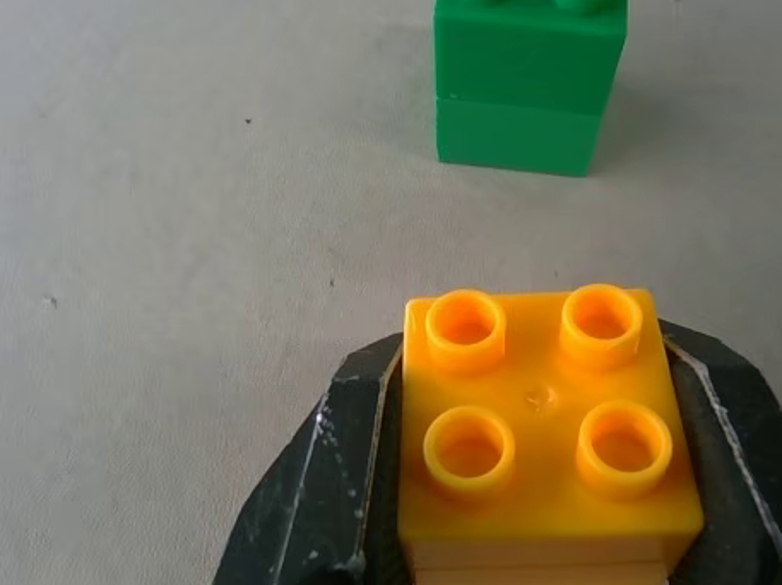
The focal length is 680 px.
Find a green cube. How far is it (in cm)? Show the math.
Location: (533, 36)
Edges: (433, 33), (624, 38)
Size in the image = sqrt((624 - 433)^2 + (38 - 33)^2) = 191 px
Real size: about 3.1 cm
Depth = focal length * real size / size in the image = 680 * 3.1 / 191 = 11.0 cm
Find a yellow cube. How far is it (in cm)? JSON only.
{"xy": [539, 447], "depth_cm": 7.7}
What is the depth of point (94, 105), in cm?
14.1
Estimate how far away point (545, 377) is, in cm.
8.3
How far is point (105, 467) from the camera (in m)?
0.105
